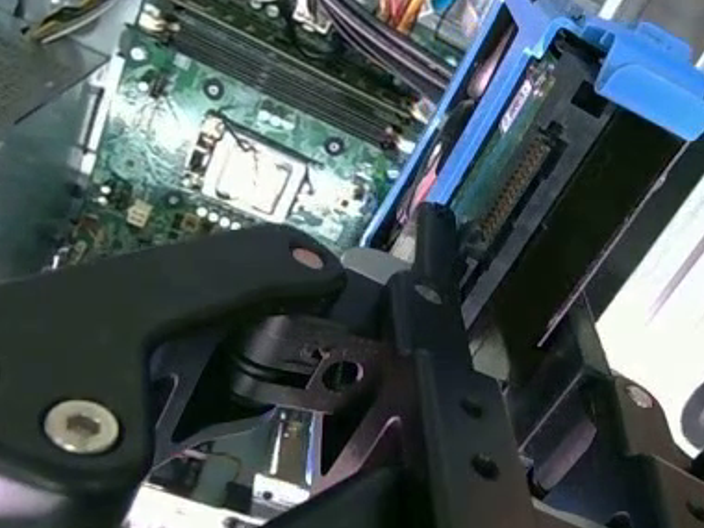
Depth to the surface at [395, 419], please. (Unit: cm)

Approximately 9.5 cm

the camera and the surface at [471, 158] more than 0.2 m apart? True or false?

False

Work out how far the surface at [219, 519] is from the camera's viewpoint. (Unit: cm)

Approximately 38.0 cm

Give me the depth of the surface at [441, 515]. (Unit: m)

Approximately 0.072 m

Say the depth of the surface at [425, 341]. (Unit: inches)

Approximately 4.1 in

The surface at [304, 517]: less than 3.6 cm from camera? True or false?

False

